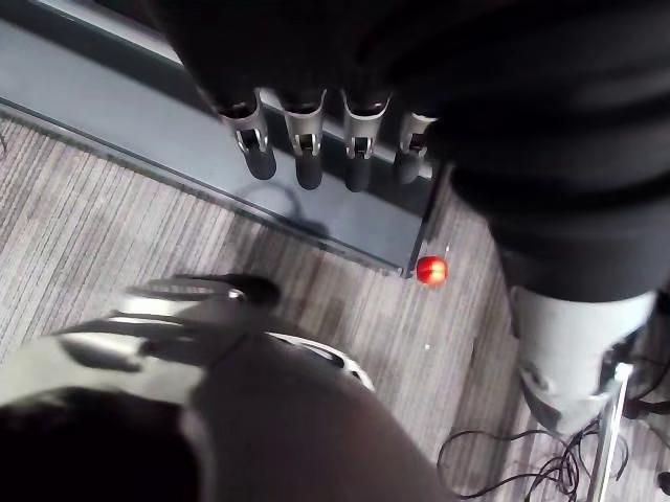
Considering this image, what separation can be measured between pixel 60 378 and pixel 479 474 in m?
0.819

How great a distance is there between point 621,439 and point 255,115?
1149 millimetres

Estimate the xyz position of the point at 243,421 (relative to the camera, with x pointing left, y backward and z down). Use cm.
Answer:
(3.7, -11.7, 5.9)

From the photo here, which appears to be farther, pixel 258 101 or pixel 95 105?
pixel 95 105

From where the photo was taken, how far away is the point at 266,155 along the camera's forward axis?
0.149 meters

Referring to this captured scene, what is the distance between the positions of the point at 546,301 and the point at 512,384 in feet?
2.568

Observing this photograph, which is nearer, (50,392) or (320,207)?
(50,392)

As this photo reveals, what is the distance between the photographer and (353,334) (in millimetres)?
629

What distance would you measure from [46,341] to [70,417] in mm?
96

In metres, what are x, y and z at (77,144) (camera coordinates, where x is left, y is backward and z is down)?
(0.417, -0.496, -0.181)

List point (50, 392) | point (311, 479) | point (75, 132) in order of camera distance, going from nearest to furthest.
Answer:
1. point (311, 479)
2. point (50, 392)
3. point (75, 132)

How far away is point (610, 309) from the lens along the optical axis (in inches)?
3.26

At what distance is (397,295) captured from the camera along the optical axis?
0.663 m

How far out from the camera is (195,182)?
43.1cm

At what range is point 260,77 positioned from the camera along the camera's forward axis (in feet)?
0.268

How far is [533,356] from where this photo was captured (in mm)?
108

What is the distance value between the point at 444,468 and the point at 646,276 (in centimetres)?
76.0

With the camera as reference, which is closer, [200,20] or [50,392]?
[200,20]

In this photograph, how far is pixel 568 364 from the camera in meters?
0.103

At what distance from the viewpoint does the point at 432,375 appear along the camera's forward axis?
0.680 meters

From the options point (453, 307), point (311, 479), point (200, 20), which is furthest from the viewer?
point (453, 307)

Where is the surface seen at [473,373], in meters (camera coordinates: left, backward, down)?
(-0.287, -0.712, 0.252)

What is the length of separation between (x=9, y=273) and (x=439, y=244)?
74.1 centimetres
